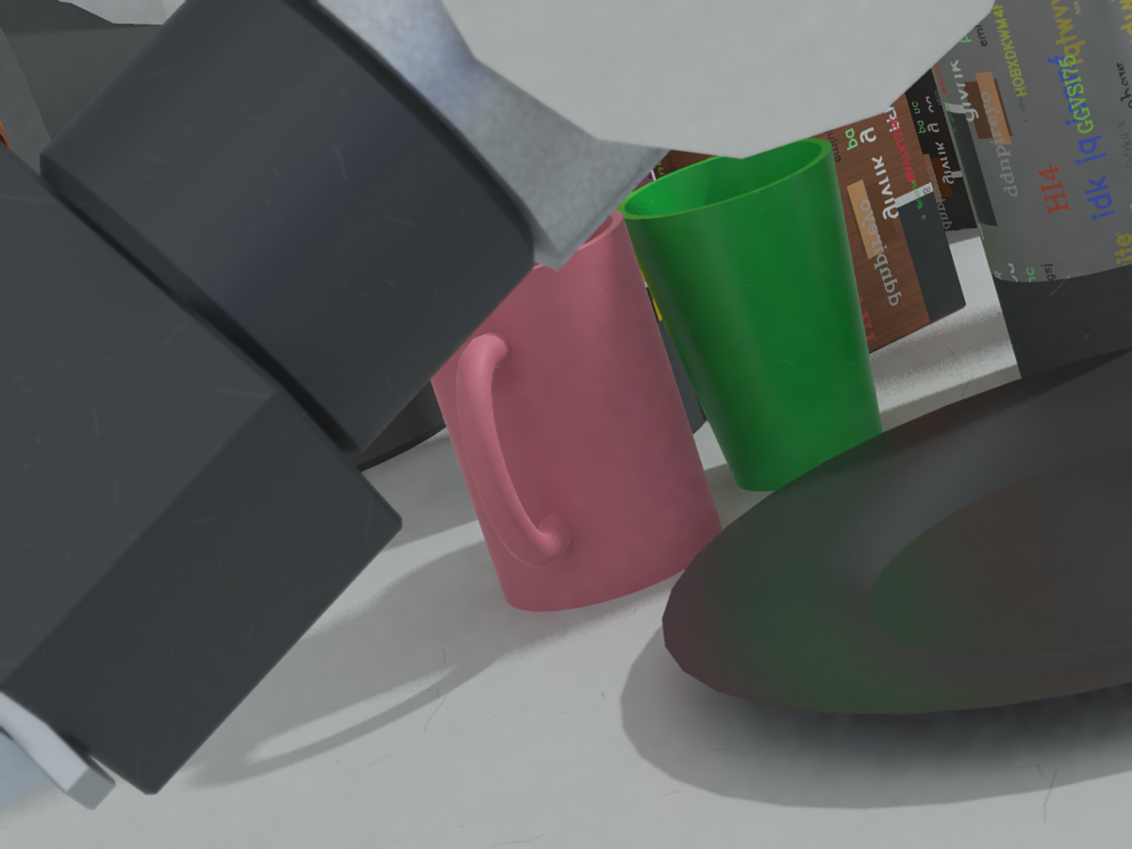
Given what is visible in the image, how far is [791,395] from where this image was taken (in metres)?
0.969

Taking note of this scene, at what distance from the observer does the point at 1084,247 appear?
94.9 centimetres

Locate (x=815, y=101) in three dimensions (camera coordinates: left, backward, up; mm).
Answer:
(-38, -498, 50)

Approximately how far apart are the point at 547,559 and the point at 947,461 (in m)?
0.118

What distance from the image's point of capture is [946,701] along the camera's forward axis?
0.744 metres

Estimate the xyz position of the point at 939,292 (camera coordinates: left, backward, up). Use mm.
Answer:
(-128, -1105, 45)

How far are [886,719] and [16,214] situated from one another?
0.339m

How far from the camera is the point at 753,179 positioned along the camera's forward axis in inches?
39.67

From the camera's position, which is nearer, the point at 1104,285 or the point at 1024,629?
the point at 1024,629

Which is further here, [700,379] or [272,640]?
[700,379]

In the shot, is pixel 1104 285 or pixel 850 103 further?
pixel 1104 285

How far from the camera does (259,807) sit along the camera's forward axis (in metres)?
0.864

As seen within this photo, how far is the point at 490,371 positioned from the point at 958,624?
0.158 meters

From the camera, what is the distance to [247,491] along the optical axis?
1.618 feet

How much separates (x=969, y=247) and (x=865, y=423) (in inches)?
8.68

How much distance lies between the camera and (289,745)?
902mm

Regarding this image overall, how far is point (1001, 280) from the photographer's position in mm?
978
